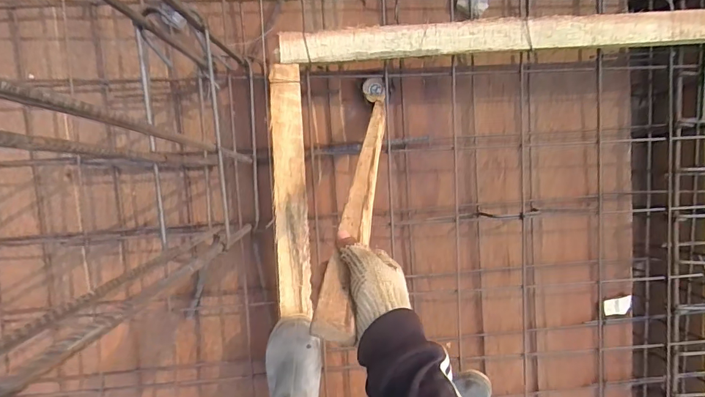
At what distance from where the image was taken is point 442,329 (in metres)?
0.98

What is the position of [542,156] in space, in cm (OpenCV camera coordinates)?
(44.1, -9.8, 97.6)

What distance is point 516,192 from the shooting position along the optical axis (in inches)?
38.29

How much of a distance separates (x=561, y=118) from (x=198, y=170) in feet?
2.69

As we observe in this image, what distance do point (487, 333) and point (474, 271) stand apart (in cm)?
15.4

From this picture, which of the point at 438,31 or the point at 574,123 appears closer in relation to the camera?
the point at 438,31

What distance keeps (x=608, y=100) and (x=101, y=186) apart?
115.6 cm

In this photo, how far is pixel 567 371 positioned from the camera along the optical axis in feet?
3.32

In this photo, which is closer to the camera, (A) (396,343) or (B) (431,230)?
(A) (396,343)

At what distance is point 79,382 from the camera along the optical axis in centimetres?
98.4

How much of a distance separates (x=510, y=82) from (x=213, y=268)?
0.78 metres

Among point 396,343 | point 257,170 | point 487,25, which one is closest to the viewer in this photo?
point 396,343

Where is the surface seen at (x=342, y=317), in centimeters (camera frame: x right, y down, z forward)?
(-0.9, 11.7, 42.2)

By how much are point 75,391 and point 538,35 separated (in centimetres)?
123.2

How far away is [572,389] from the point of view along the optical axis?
3.317 ft

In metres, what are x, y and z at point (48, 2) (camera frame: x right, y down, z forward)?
(-0.625, -0.404, 0.945)

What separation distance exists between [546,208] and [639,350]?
468mm

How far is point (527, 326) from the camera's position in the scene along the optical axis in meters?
1.01

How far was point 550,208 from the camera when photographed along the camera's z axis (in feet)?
3.22

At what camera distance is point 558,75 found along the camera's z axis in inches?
37.74

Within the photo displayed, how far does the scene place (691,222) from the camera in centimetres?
102.0

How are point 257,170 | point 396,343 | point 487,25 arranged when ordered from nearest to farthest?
point 396,343, point 487,25, point 257,170

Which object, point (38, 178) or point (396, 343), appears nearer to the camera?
point (396, 343)
